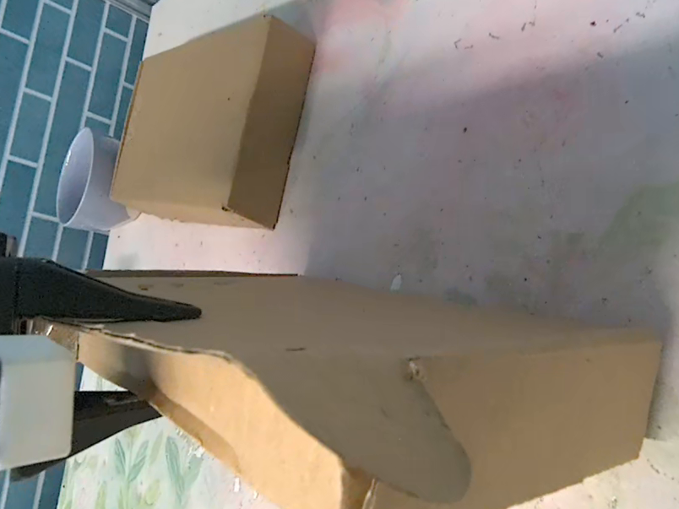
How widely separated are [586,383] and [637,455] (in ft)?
0.208

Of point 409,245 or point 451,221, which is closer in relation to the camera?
point 451,221

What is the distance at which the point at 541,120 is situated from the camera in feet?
1.075

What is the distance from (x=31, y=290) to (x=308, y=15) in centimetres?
39.6

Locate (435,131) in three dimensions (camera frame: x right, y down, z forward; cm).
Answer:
(6.9, -7.9, 39.2)

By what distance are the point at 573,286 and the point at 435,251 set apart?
0.100 meters

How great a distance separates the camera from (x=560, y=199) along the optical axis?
0.308 meters

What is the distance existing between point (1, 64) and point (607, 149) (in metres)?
0.816

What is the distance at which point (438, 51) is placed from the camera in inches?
15.94

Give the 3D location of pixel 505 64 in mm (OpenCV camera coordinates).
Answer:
(108, -113, 357)

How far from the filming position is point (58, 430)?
0.179 m

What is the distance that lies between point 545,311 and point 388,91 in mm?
213

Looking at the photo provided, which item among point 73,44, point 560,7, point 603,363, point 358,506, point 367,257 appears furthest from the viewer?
point 73,44

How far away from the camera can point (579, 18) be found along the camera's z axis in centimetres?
32.2

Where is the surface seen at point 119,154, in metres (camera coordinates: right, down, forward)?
(-0.254, -0.108, 0.700)

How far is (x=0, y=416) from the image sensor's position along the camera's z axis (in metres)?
0.168

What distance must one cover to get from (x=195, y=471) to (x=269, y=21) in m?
0.380

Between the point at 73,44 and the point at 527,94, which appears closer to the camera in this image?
the point at 527,94

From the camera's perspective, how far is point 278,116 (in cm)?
50.9

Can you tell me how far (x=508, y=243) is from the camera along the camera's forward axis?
1.078 feet

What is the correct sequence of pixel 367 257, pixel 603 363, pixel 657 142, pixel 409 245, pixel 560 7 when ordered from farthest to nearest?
pixel 367 257, pixel 409 245, pixel 560 7, pixel 657 142, pixel 603 363

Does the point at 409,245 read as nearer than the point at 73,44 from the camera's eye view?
Yes

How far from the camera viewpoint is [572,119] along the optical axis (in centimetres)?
31.3
